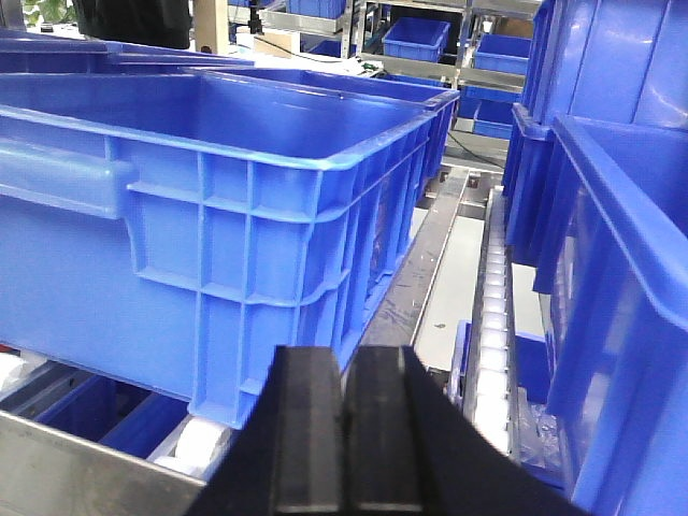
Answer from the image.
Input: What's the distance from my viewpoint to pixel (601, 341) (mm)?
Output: Pixel (601, 341) sits about 255 mm away.
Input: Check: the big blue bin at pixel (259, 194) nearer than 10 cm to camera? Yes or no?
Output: No.
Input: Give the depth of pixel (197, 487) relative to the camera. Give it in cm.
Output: Depth: 26 cm.
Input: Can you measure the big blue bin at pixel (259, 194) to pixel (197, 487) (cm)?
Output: Best guess: 15 cm.
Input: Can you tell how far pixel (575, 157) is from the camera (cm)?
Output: The depth is 36 cm.
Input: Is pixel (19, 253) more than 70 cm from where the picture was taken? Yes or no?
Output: No.
